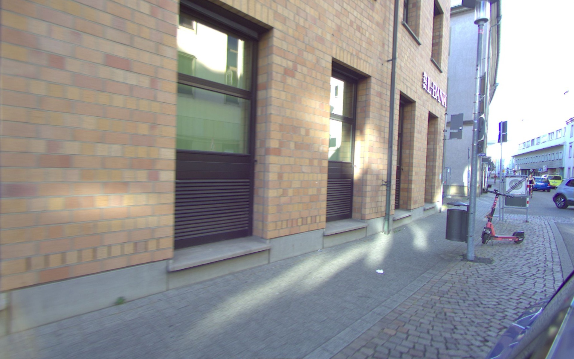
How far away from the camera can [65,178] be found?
9.03ft

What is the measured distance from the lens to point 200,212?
13.6 ft

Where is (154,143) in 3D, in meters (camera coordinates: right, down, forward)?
(-1.45, -0.35, 3.33)

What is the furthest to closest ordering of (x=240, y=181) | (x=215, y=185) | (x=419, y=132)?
(x=419, y=132) → (x=240, y=181) → (x=215, y=185)

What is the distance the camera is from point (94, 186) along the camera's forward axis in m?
2.94

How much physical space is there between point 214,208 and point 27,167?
7.22ft

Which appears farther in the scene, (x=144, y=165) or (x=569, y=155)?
(x=569, y=155)

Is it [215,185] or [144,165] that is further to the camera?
[215,185]

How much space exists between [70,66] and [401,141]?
8445mm

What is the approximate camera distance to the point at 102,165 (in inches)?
117

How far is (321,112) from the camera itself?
5.42 m

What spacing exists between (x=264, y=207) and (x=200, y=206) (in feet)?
3.33

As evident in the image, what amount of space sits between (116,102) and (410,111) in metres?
8.21

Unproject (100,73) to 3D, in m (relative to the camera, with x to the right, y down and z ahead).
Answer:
(-1.80, -0.97, 2.92)

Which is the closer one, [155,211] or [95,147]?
[95,147]

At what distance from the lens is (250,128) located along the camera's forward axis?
4.72 m

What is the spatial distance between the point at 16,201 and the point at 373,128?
6160 millimetres

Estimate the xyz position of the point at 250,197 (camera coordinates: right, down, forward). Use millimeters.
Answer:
(-520, 337, 4796)

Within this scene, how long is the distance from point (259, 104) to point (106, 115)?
91.4 inches

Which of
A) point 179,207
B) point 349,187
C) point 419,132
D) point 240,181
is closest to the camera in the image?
point 179,207

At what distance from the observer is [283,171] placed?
4.77 metres

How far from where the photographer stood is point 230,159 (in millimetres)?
4447

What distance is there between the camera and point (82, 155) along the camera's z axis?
9.33 ft
